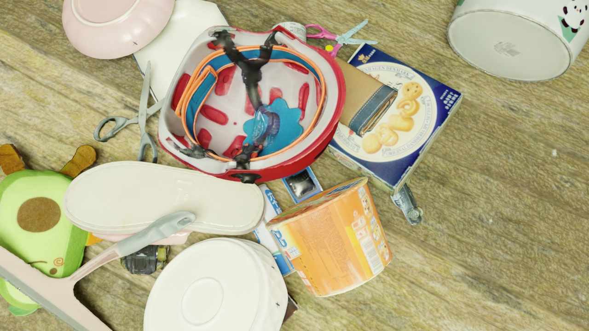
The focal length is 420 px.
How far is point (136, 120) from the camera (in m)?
0.641
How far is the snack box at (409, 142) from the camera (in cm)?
65.2
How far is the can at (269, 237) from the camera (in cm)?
62.9
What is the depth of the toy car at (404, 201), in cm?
65.5
